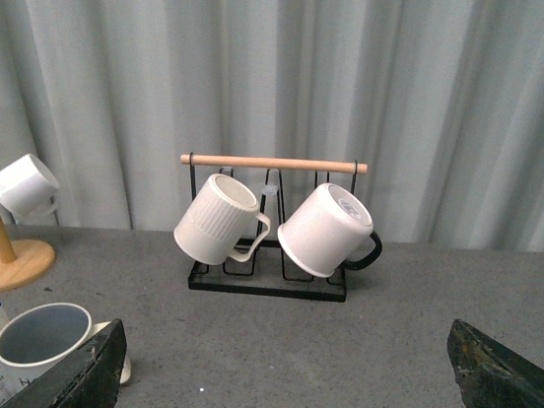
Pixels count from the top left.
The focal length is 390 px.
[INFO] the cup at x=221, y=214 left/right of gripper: left
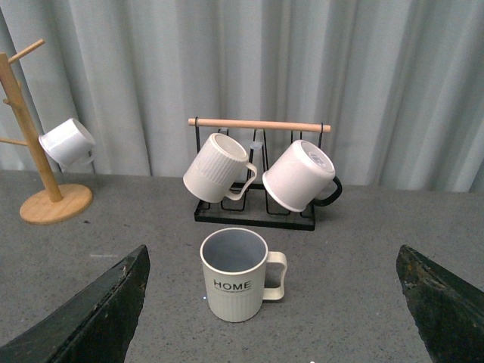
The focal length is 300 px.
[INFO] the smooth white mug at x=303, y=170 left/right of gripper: right
